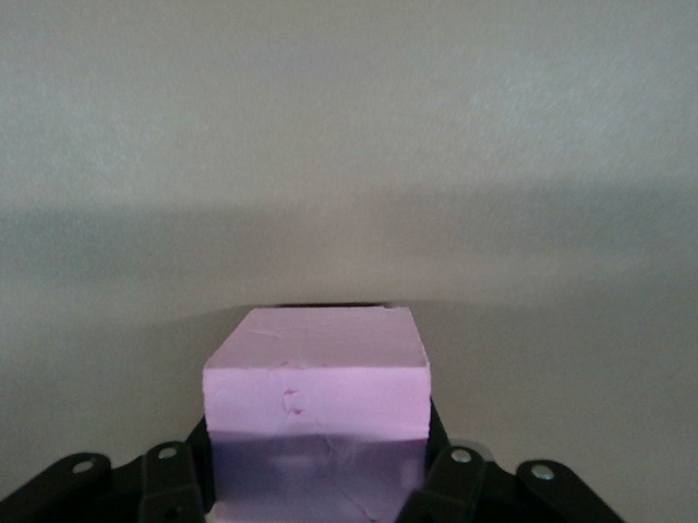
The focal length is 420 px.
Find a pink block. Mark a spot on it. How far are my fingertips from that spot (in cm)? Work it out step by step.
Where the fingertips would meet: at (325, 425), depth: about 16.4 cm
Pink block: at (316, 392), depth: about 11.5 cm
Forward = object depth - fingertip depth = 11.5 - 16.4 = -4.9 cm
Right of the fingertips: about 0.1 cm
Down from the fingertips: about -2.8 cm
Total distance = sqrt(forward^2 + right^2 + down^2) = sqrt((-4.9)^2 + 0.1^2 + (-2.8)^2) = 5.6 cm
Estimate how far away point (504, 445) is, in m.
0.203
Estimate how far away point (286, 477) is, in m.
0.120
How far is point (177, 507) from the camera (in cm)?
8.5
